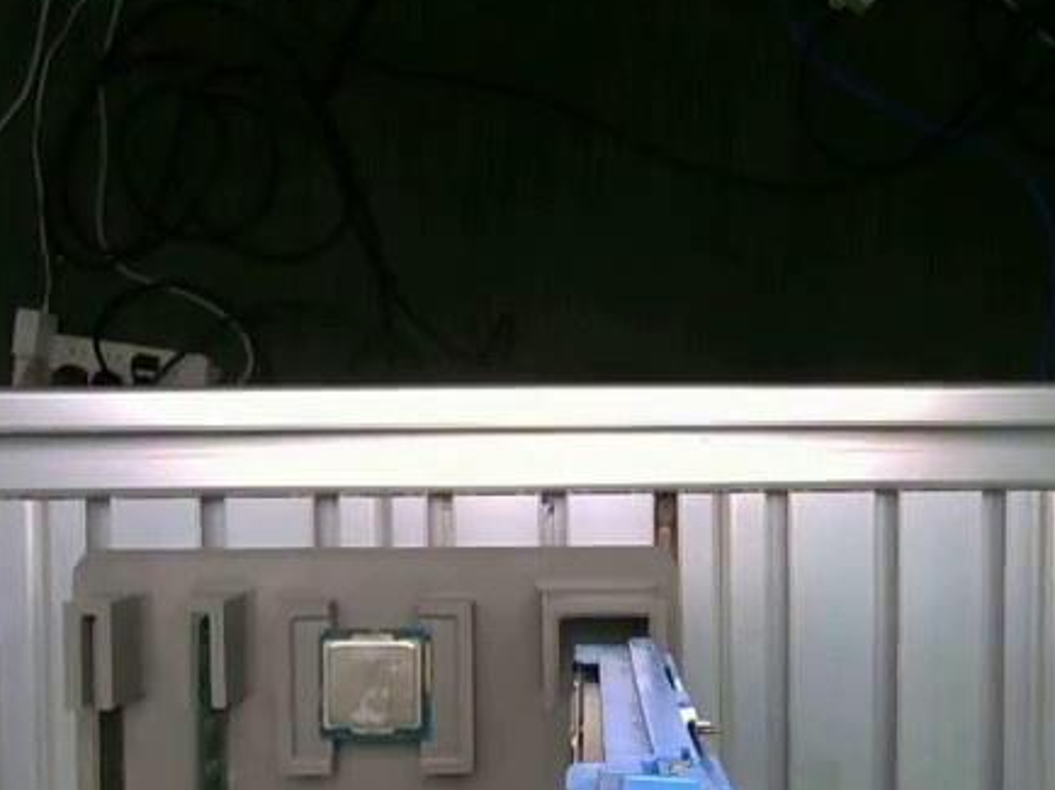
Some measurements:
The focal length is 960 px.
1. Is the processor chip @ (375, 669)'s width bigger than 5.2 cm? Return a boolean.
false
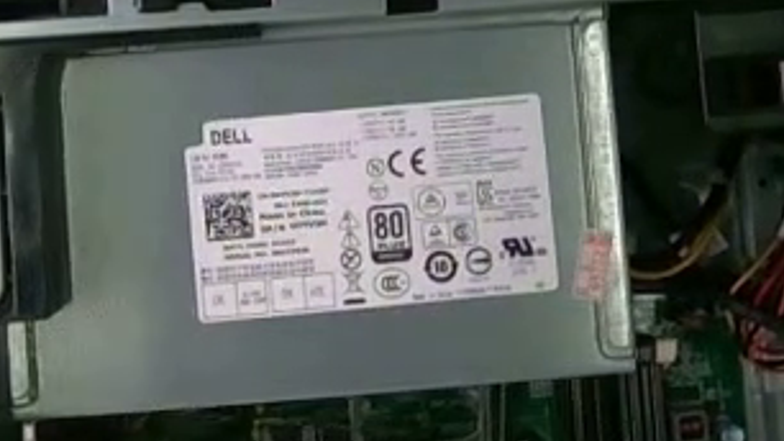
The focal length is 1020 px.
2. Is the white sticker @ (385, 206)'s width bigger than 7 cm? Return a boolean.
false
